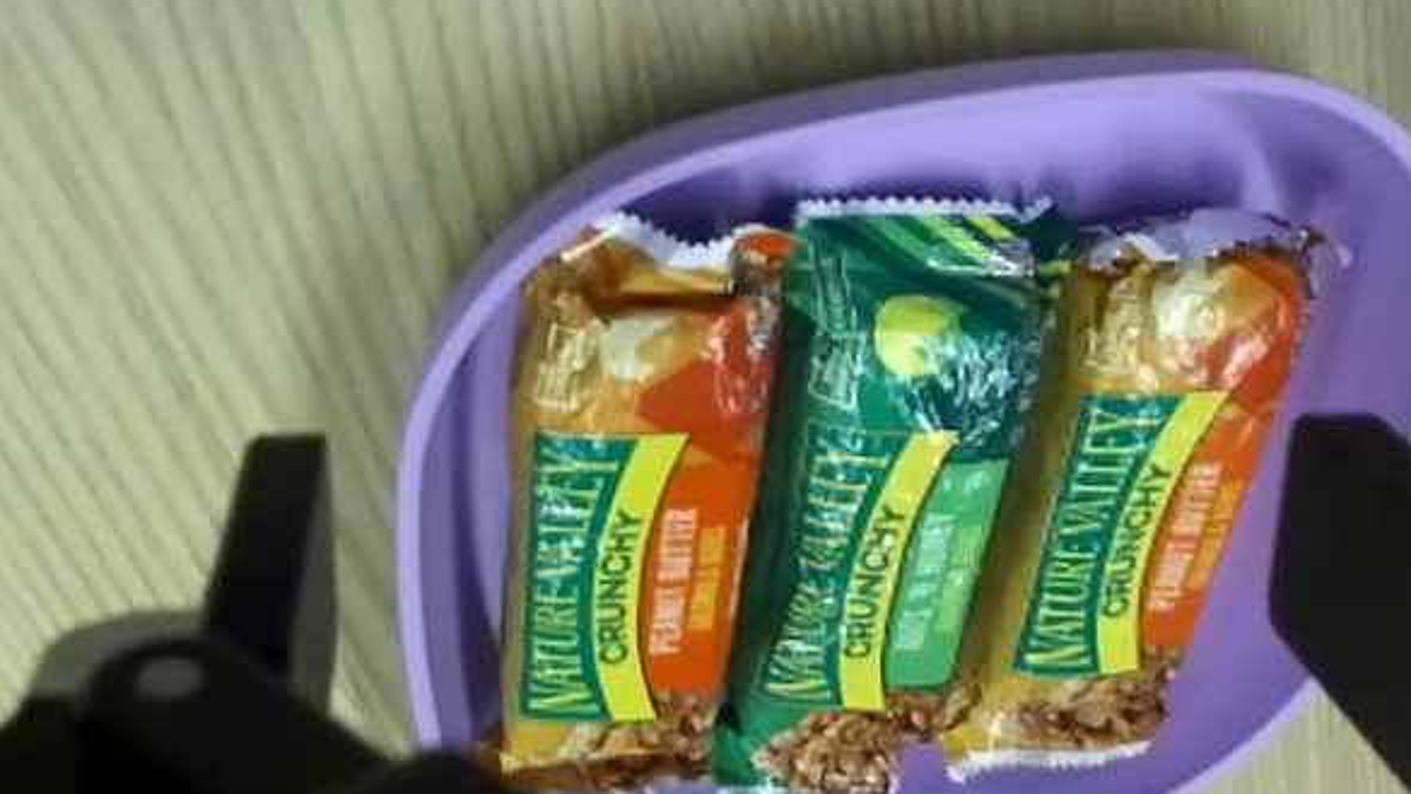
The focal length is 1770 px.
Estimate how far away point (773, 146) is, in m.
0.274
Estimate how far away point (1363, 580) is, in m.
0.147
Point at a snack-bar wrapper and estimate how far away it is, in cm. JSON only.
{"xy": [647, 307], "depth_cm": 28.0}
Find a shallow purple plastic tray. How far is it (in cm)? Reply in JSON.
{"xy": [1151, 131], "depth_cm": 29.3}
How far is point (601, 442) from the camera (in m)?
0.288
